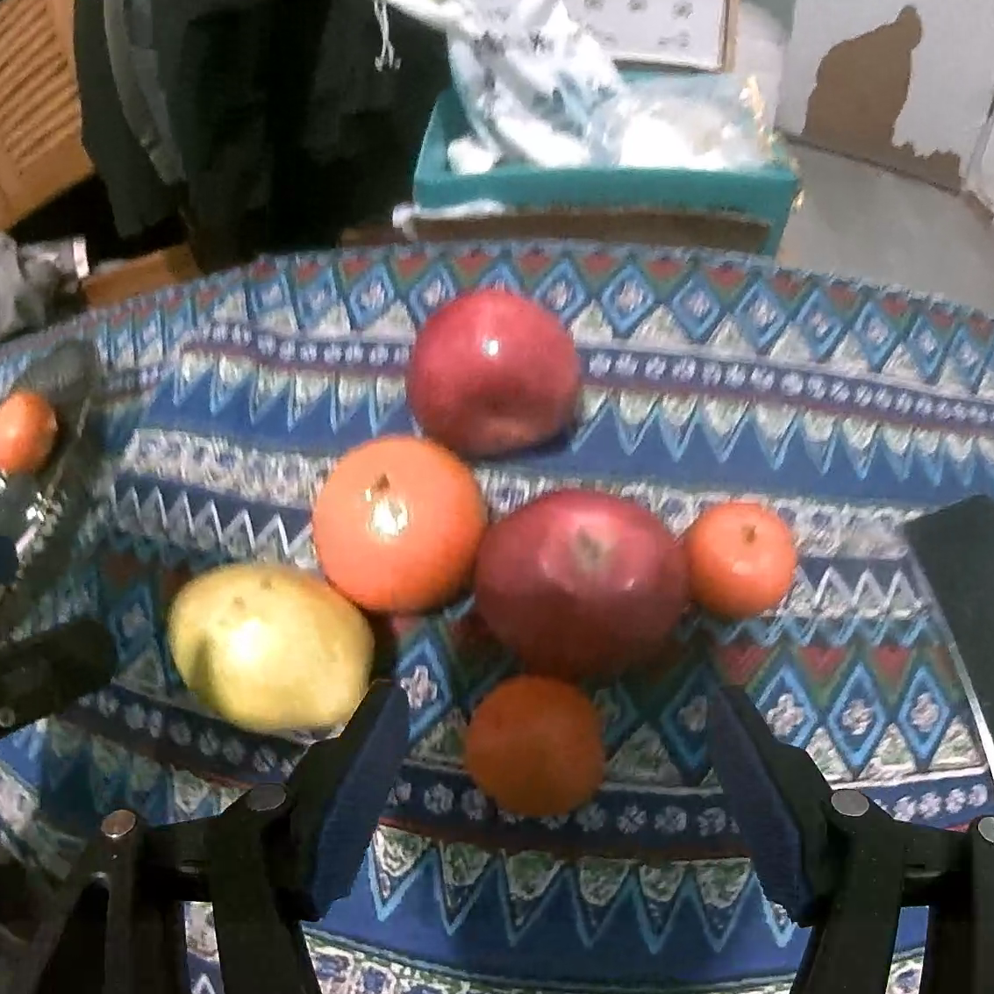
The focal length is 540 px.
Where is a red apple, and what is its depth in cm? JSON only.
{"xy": [495, 367], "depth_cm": 18.7}
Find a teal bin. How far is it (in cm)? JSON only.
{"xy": [762, 192], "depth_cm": 37.7}
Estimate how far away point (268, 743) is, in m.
0.186
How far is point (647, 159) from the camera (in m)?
0.392
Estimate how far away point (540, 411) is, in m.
0.204
